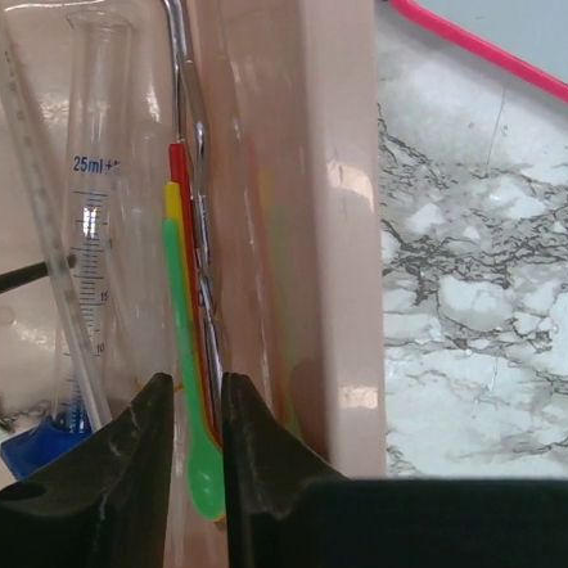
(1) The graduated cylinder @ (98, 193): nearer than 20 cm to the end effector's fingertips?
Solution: Yep.
